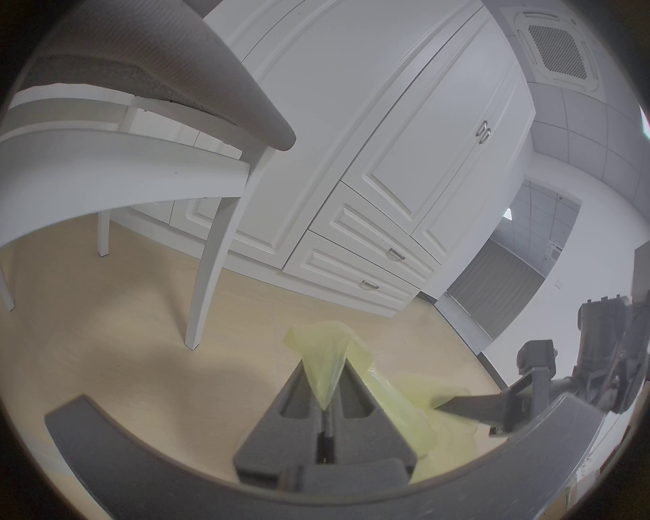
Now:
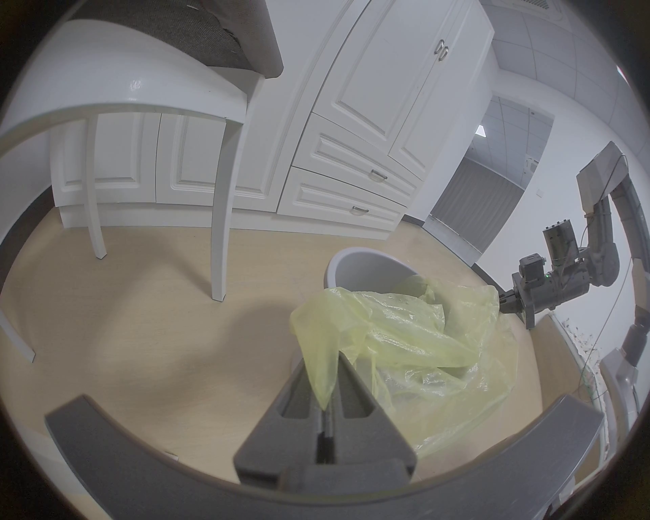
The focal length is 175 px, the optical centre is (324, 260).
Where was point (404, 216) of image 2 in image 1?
[418, 294]
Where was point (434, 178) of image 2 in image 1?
[454, 258]
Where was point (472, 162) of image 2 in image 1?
[495, 244]
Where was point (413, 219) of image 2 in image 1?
[427, 296]
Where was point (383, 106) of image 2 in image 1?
[414, 186]
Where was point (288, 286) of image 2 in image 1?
[266, 354]
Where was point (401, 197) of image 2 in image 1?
[416, 279]
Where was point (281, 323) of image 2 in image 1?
[244, 393]
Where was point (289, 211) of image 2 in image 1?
[295, 271]
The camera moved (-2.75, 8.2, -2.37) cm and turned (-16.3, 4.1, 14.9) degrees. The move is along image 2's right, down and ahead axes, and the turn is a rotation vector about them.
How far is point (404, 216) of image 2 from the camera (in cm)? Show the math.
Same point in image 1: (418, 294)
Lens distortion: too large to triangulate
Depth ≈ 208.7 cm
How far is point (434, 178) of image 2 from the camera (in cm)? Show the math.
Same point in image 1: (454, 258)
Lens distortion: too large to triangulate
Depth ≈ 187.8 cm
